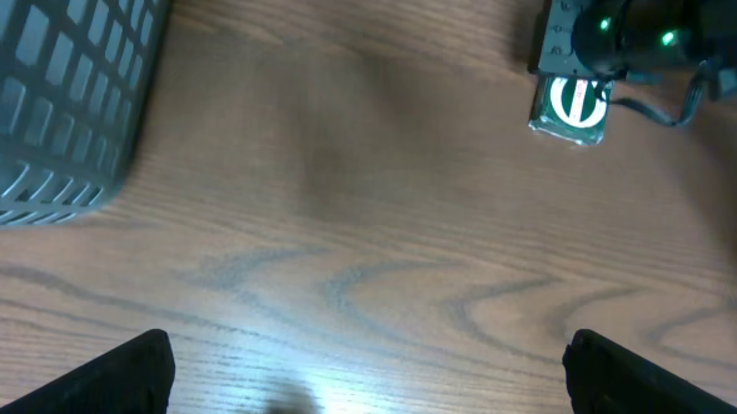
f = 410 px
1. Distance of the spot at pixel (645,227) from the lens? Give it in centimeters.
~39.2 cm.
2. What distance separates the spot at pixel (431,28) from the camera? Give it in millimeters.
~396 mm.
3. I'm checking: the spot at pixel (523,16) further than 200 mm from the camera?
Yep.
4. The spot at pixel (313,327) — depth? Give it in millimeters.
~345 mm.
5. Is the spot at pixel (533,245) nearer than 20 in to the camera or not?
Yep.
